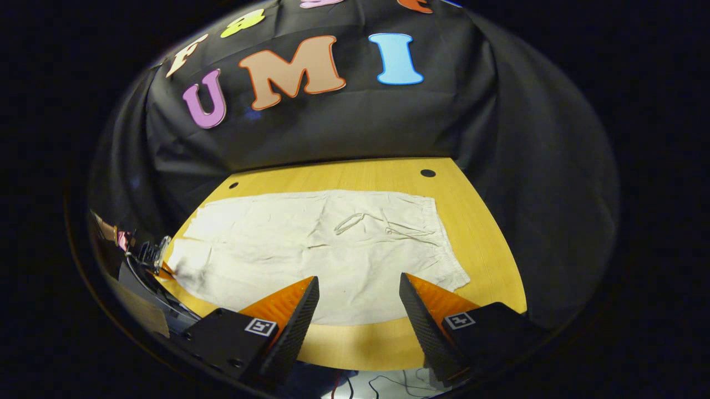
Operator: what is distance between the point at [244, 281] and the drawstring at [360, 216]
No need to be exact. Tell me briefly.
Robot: Somewhere around 14 inches.
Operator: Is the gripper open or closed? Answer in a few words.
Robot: It is open.
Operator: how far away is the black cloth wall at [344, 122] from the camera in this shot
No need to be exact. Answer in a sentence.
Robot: It's roughly 23 inches from the lens.
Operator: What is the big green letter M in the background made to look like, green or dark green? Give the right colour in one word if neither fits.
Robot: Brown
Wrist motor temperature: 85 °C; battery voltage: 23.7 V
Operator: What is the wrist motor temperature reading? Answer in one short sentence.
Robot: The wrist motor temperature is 85 °C.
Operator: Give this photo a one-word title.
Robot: Laundry
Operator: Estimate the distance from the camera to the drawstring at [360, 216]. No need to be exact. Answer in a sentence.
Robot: The camera is 18 inches from the drawstring at [360, 216].
